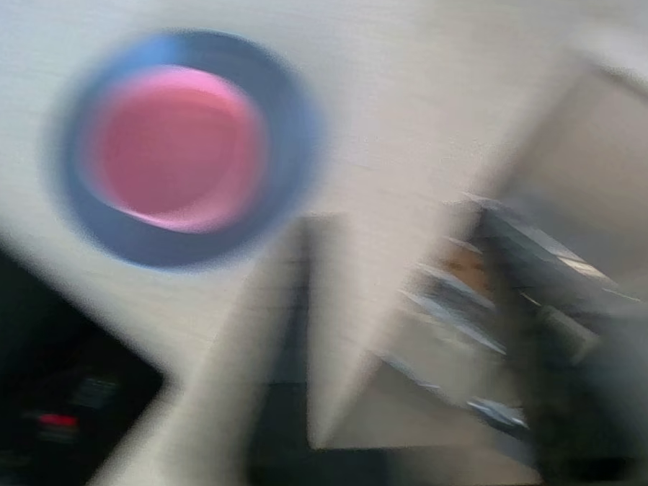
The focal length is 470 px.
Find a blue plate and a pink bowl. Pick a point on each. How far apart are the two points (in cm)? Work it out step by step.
Blue plate: pixel (111, 226), depth ~ 35.9 cm
Pink bowl: pixel (176, 147), depth ~ 37.5 cm
Offset in the image plane ~ 7.8 cm
Depth offset = 37.5 - 35.9 = 1.6 cm
Straight-line distance = sqrt(offset in the image plane**2 + depth offset**2) = sqrt(7.8**2 + 1.6**2) = 8.0 cm
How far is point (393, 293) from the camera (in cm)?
35.2
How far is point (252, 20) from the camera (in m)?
0.42
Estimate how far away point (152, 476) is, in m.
0.32
